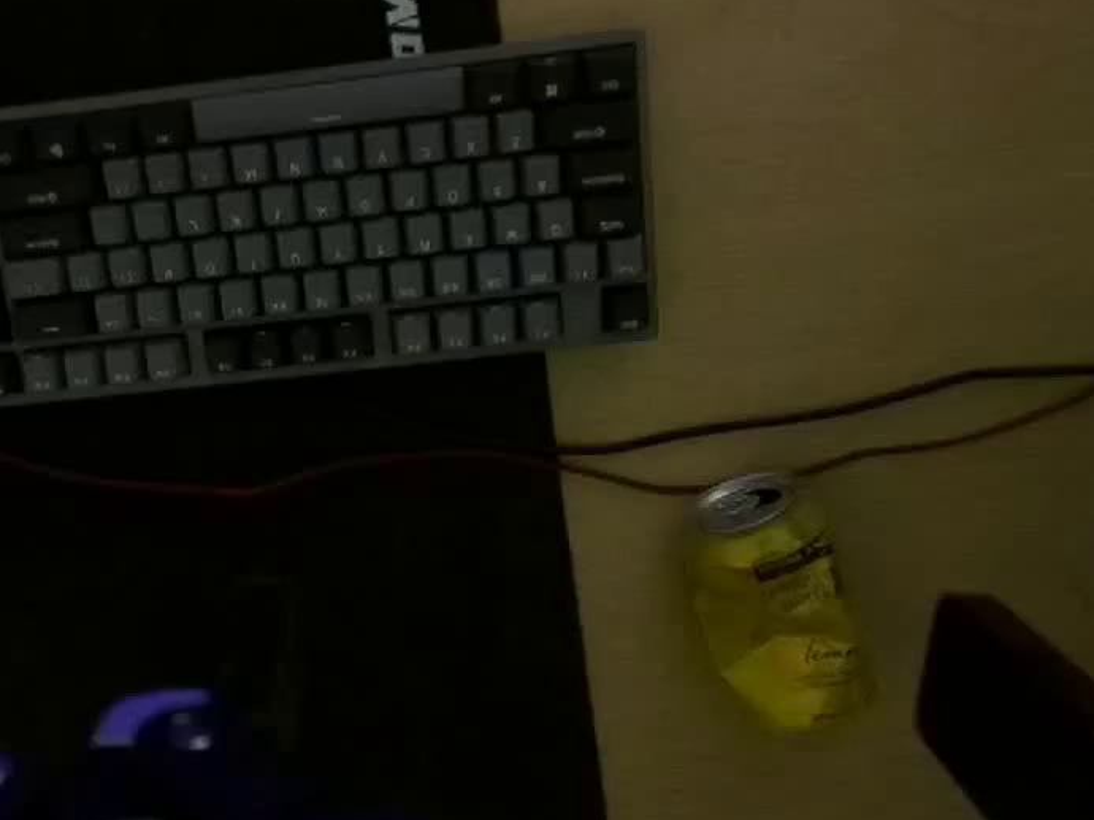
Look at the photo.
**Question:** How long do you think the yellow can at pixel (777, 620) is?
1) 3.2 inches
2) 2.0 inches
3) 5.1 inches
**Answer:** 3

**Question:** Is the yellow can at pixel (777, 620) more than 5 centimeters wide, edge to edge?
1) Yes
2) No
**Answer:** 1

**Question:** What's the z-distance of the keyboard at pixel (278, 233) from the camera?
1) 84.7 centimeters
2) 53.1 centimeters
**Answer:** 2

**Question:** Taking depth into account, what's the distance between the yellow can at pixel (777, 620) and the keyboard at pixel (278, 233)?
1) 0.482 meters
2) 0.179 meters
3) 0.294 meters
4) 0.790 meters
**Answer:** 3

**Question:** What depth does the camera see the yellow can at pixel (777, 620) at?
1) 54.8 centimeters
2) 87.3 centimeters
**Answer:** 1

